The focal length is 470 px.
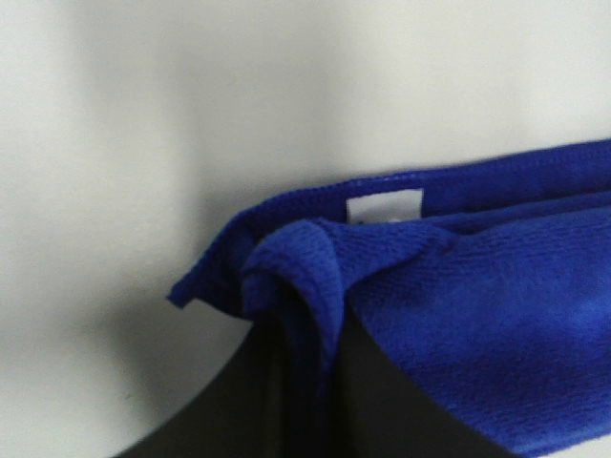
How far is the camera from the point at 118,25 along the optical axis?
0.128 metres

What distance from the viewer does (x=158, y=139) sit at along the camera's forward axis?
0.438ft

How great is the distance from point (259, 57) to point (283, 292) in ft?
0.242

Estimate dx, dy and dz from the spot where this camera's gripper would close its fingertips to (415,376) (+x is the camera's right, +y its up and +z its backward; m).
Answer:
(0.030, -0.013, -0.004)

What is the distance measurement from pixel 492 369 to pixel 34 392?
12.8 centimetres

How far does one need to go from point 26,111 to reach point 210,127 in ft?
0.157

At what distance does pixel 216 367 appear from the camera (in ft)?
0.460

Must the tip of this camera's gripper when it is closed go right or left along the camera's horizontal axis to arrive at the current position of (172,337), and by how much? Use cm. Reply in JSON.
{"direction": "left", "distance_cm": 3.8}

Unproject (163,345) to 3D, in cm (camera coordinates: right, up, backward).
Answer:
(-4.1, -4.0, -13.8)

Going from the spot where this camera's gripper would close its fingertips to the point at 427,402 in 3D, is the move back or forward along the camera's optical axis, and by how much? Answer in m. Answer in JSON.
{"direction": "back", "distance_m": 0.047}

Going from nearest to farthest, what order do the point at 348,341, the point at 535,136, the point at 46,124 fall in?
the point at 348,341 < the point at 46,124 < the point at 535,136

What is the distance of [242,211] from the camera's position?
13.5 cm

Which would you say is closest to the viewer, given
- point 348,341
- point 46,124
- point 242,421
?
point 242,421

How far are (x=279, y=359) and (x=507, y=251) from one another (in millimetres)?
79

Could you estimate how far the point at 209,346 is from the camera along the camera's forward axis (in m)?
0.139

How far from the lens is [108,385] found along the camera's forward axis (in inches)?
5.41

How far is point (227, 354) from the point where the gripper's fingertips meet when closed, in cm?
3.2

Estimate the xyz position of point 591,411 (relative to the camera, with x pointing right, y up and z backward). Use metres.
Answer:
(0.080, -0.056, -0.131)

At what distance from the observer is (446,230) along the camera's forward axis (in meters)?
0.131

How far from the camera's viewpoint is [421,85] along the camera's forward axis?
145 millimetres

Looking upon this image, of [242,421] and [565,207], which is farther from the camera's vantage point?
[565,207]

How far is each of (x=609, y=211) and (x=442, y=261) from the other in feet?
0.187

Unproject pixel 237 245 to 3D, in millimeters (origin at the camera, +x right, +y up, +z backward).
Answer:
(-18, -10, -125)

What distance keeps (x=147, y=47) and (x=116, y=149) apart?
0.029m

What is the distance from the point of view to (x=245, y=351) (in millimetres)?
90

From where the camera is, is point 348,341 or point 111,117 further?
point 111,117

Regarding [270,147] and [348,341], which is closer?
[348,341]
